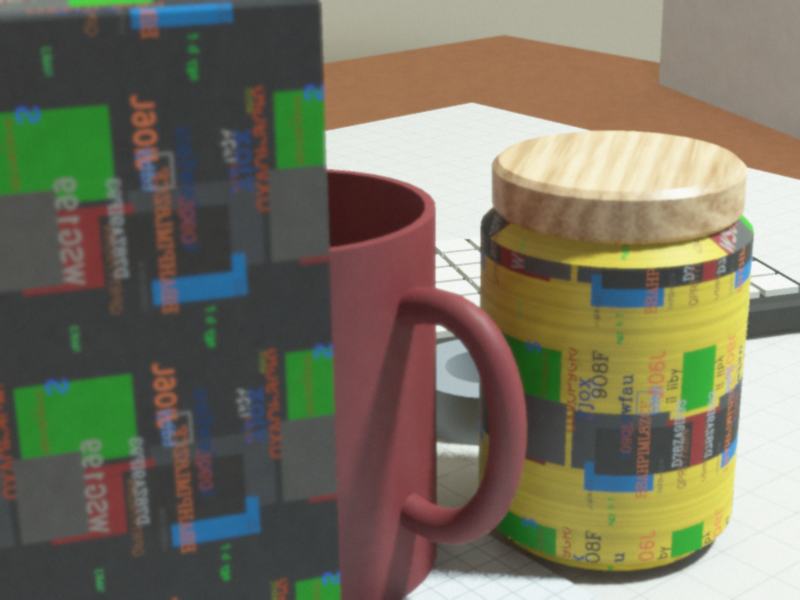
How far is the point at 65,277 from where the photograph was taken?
260 mm

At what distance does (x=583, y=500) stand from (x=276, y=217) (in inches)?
6.71

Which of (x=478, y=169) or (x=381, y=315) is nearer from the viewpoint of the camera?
(x=381, y=315)

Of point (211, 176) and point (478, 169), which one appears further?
point (478, 169)

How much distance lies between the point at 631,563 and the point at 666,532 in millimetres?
14

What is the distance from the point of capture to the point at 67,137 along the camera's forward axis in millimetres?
252

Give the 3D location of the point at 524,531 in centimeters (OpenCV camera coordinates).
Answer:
(3.7, 6.9, 41.6)

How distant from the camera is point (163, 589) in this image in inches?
11.35

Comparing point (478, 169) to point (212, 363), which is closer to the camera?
point (212, 363)

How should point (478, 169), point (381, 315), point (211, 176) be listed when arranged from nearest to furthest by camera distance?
point (211, 176) < point (381, 315) < point (478, 169)

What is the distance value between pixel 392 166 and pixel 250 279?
23.60 inches

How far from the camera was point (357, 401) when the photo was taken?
37.0cm

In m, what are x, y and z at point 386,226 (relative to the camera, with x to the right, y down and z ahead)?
(-0.004, -0.022, 0.421)

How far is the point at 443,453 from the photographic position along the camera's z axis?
492 mm

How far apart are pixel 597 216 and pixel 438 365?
156mm

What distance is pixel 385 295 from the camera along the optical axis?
36.5 cm

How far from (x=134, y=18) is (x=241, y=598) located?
0.124 metres

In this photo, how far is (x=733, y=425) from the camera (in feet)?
1.356

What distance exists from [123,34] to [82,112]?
0.052 ft

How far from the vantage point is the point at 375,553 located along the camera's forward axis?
38.9cm

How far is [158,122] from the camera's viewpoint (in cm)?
25.6

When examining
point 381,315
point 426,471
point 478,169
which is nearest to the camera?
point 381,315

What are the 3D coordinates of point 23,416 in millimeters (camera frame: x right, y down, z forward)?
(-72, 22, 267)
